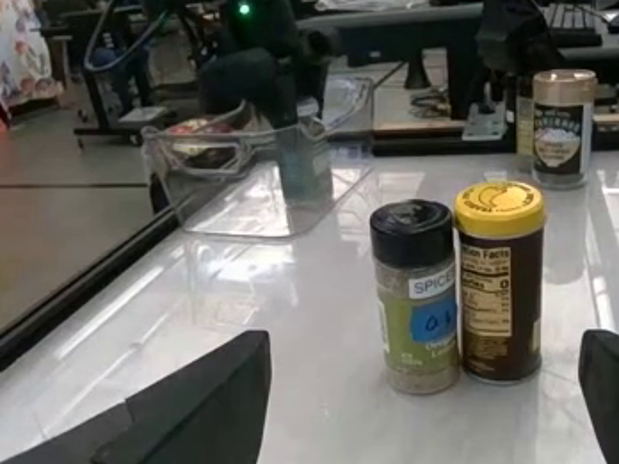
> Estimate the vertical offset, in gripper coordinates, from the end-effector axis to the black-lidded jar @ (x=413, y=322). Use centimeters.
8.8 cm down
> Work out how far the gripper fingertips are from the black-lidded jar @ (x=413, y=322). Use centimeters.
20.6 cm
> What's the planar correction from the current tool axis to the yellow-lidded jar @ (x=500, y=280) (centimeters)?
5.6 cm to the right, then 6.3 cm down
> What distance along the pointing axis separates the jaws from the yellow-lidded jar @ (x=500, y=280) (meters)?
0.187 m
